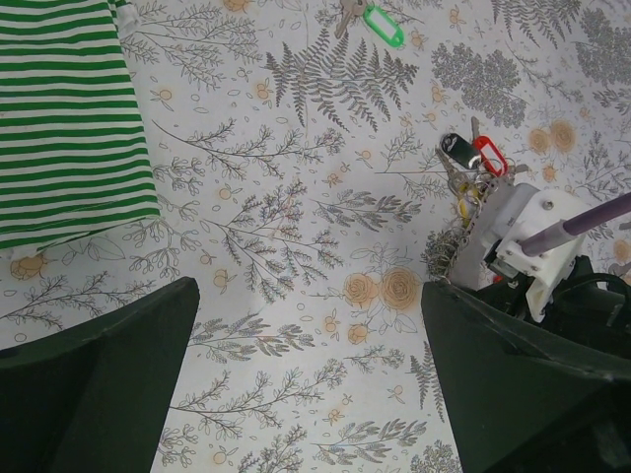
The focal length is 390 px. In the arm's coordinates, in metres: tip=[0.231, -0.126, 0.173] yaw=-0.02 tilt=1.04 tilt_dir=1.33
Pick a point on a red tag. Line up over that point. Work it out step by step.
Red tag: pixel (494, 162)
Spot straight below the gripper: (236, 289)
Error right in the image ≈ 0.267 m
Error up in the image ≈ 0.136 m
Image right, in the arm's axes = (cos(yaw), sin(yaw)) = (cos(-0.02), sin(-0.02)) = (1.000, -0.020)
Image up, in the arm's axes = (-sin(yaw), cos(yaw)) = (0.020, 1.000)
Move = error right × image right + error up × image up = 0.267 × (1.000, -0.020) + 0.136 × (0.020, 1.000) = (0.270, 0.131) m
New position = tip + move = (0.231, -0.126) + (0.270, 0.131) = (0.501, 0.005) m
Length of the move = √(0.270² + 0.131²) = 0.300 m
Lined up to begin with (within 0.02 m)? 0.300 ≥ 0.02, so no
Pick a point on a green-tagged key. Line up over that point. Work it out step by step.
Green-tagged key: pixel (376, 17)
Spot straight below the gripper: (236, 289)
Error right in the image ≈ 0.126 m
Error up in the image ≈ 0.265 m
Image right, in the arm's axes = (cos(yaw), sin(yaw)) = (cos(-0.02), sin(-0.02)) = (1.000, -0.020)
Image up, in the arm's axes = (-sin(yaw), cos(yaw)) = (0.020, 1.000)
Move = error right × image right + error up × image up = 0.126 × (1.000, -0.020) + 0.265 × (0.020, 1.000) = (0.131, 0.262) m
New position = tip + move = (0.231, -0.126) + (0.131, 0.262) = (0.362, 0.136) m
Length of the move = √(0.131² + 0.262²) = 0.293 m
Lined up to begin with (within 0.02 m)? 0.293 ≥ 0.02, so no
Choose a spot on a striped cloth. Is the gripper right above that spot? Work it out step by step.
Striped cloth: pixel (77, 179)
Spot straight below the gripper: (236, 289)
Error right in the image ≈ -0.112 m
Error up in the image ≈ 0.074 m
Image right, in the arm's axes = (cos(yaw), sin(yaw)) = (cos(-0.02), sin(-0.02)) = (1.000, -0.020)
Image up, in the arm's axes = (-sin(yaw), cos(yaw)) = (0.020, 1.000)
Move = error right × image right + error up × image up = -0.112 × (1.000, -0.020) + 0.074 × (0.020, 1.000) = (-0.111, 0.076) m
New position = tip + move = (0.231, -0.126) + (-0.111, 0.076) = (0.120, -0.050) m
Length of the move = √((-0.111)² + 0.076²) = 0.135 m
Lined up (within 0.02 m)? 0.135 ≥ 0.02, so no
